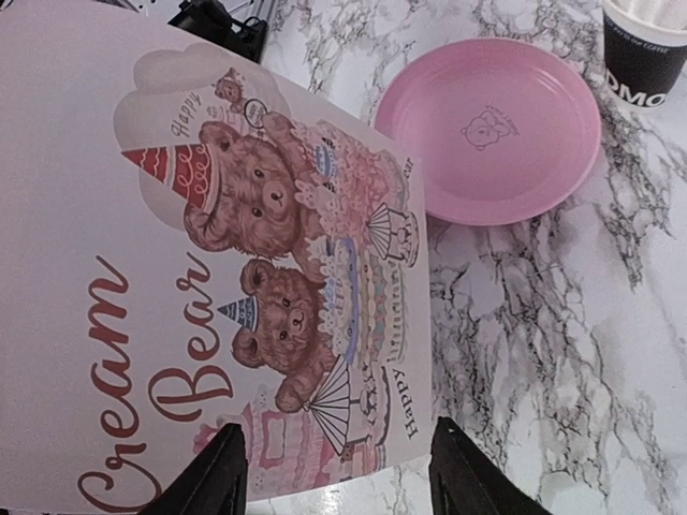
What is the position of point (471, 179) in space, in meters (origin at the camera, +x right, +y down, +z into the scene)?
(0.112, -0.062, 0.286)

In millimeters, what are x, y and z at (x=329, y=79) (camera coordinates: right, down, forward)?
(-7, -208, 408)

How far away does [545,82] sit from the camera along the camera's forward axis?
0.887 feet

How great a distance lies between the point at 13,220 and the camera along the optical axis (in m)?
0.076

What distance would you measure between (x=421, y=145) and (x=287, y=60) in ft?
0.865

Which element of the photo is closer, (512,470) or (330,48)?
(512,470)

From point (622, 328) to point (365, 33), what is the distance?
42.3 centimetres

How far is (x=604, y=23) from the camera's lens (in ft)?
0.636

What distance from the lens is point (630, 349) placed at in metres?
0.197

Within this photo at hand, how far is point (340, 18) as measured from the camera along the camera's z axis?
44.4 centimetres

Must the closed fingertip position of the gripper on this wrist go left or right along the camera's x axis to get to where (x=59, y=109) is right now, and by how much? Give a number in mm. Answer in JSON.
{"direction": "left", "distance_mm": 86}

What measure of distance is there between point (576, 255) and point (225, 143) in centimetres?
24.7

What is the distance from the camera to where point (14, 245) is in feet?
0.247

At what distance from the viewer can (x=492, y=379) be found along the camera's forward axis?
238 millimetres

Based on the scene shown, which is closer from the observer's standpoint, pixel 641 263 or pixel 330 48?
pixel 641 263

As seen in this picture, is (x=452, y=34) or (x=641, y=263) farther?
(x=452, y=34)

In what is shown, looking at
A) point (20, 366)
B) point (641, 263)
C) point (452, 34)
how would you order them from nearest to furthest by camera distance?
point (20, 366) → point (641, 263) → point (452, 34)

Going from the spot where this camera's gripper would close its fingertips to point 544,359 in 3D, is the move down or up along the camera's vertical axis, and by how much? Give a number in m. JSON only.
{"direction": "down", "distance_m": 0.022}

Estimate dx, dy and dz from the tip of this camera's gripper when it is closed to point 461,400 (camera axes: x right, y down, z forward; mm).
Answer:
(90, 53, 149)

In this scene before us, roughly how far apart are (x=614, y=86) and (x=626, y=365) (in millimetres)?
227

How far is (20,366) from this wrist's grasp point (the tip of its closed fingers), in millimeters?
91

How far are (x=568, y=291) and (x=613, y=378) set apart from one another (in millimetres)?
73

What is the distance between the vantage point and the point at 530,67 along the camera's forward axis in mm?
278

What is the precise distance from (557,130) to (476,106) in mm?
79

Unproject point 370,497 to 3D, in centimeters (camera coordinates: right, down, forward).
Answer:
(2.8, 18.8, 24.5)

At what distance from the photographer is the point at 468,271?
10.65 inches

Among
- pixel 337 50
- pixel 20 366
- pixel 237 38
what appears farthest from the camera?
pixel 237 38
